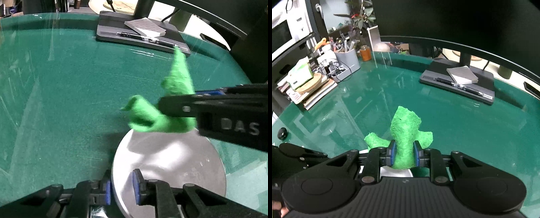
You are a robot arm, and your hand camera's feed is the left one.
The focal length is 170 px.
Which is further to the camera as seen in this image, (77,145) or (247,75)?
(247,75)

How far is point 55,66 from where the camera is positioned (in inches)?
10.13

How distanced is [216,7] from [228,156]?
0.337 metres

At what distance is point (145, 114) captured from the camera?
14.3 cm

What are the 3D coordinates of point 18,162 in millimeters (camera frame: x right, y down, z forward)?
(-132, 56, 150)

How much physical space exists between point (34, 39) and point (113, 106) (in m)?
0.253

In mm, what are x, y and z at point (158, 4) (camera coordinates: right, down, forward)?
(155, -647, 880)

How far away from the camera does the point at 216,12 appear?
0.327 metres

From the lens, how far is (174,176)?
0.519ft

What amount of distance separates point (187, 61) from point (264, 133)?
35.7cm

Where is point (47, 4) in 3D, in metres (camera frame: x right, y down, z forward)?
(-0.982, -1.298, 1.513)

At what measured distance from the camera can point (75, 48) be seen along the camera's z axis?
302mm

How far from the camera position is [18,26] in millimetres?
329

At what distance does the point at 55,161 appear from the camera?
165mm

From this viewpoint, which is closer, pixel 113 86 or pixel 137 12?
pixel 113 86

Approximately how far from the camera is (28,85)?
219mm

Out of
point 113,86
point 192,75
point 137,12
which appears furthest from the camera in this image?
point 137,12

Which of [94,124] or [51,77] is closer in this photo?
[94,124]

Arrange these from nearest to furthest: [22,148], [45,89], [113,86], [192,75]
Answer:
1. [22,148]
2. [45,89]
3. [113,86]
4. [192,75]

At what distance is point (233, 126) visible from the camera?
7.6cm

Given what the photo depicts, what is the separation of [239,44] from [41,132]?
671 millimetres

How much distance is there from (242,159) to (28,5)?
2081 millimetres

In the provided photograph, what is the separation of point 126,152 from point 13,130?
14.9cm
